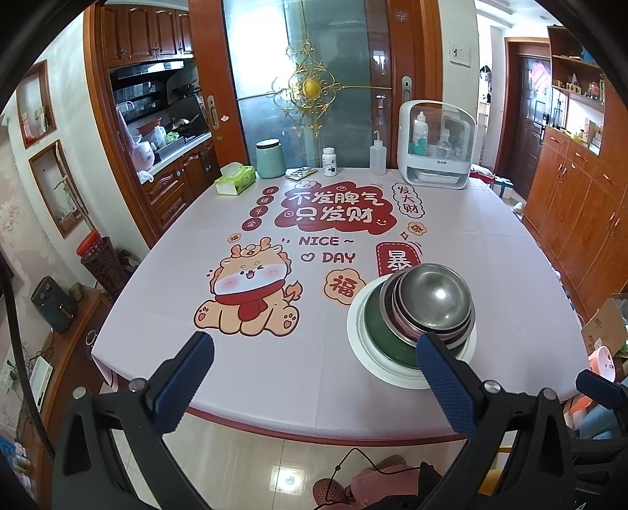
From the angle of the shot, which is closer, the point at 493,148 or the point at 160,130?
the point at 160,130

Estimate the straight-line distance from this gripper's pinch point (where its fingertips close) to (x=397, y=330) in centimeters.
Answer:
20.2

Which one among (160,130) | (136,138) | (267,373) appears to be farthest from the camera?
(160,130)

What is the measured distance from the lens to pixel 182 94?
174.5 centimetres

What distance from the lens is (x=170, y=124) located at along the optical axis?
5.464 feet

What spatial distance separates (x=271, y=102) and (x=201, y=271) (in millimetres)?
700

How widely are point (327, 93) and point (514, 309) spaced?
2.908ft

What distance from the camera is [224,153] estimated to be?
92.4cm

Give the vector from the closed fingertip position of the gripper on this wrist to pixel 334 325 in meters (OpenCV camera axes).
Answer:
(0.037, 0.064, 0.263)

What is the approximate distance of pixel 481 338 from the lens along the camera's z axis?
33.1 cm

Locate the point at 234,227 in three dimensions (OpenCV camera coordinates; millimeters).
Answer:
(-214, -108, 639)

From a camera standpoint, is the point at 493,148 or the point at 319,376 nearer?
the point at 319,376

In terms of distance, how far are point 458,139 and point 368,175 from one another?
360 mm

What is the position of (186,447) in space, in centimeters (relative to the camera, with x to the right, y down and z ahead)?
(-57.9, 83.4, 76.3)

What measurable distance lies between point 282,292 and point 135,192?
128.8 centimetres

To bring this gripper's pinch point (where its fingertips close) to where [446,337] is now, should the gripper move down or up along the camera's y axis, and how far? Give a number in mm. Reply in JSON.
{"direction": "down", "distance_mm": 57}

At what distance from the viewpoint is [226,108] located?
2.532 ft

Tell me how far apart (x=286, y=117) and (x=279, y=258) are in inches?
24.87

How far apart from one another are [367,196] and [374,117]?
1.200 feet

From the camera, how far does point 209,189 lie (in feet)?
2.846

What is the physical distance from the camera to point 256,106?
2.560 ft

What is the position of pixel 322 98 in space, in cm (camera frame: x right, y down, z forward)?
(3.9, -62.3, 73.7)

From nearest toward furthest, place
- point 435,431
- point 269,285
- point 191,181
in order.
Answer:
point 435,431 < point 269,285 < point 191,181

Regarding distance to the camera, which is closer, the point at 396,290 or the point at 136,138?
the point at 396,290

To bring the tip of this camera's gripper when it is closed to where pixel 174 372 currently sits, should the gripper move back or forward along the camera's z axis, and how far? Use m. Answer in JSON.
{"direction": "back", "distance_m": 0.058}

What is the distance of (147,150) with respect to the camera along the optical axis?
1.209m

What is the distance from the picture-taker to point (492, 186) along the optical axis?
2.061 m
